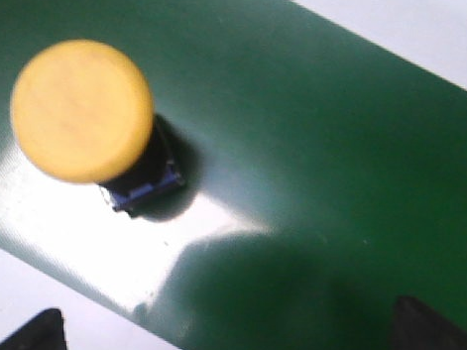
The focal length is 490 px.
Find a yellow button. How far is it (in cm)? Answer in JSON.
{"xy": [81, 105], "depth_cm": 11.9}
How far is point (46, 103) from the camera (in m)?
0.12
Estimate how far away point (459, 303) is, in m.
0.19
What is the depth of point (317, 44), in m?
0.20
